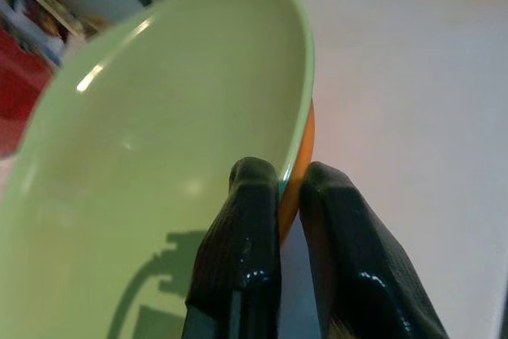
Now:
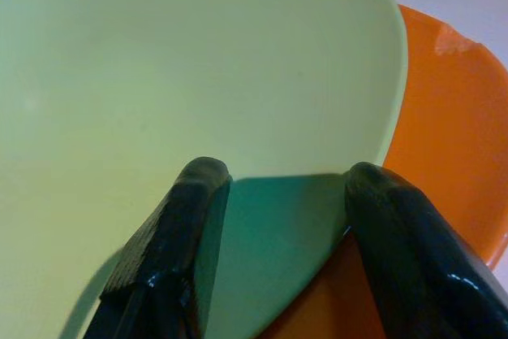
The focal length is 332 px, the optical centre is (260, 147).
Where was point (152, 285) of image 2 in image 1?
on the gripper
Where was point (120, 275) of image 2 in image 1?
on the gripper
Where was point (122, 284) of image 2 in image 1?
on the gripper
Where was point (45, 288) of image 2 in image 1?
out of view
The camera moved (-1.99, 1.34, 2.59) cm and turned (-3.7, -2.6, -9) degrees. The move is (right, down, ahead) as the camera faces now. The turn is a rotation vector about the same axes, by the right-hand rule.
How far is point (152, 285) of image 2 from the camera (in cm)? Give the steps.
In image 1: it moves with the camera, so can't triangulate
Estimated depth ~ 5.8 cm
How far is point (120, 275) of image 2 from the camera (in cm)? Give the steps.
In image 1: it moves with the camera, so can't triangulate
Estimated depth ~ 6.2 cm
